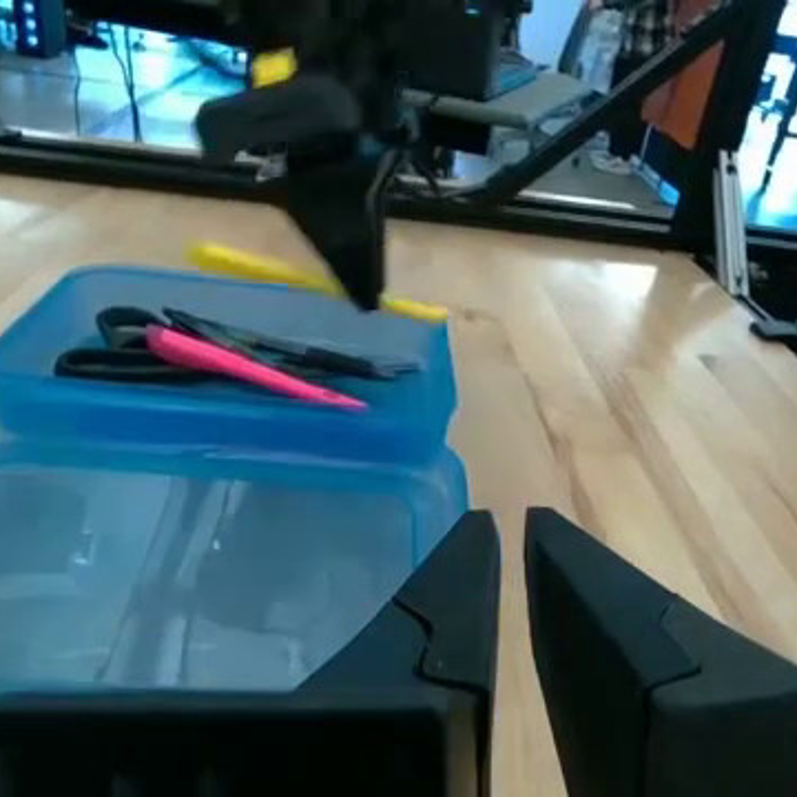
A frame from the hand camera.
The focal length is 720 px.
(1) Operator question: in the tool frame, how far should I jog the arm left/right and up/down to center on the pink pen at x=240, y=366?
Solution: Shift 11.1 cm to the left and 5.1 cm down.
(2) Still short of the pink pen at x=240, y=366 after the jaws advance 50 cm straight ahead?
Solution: no
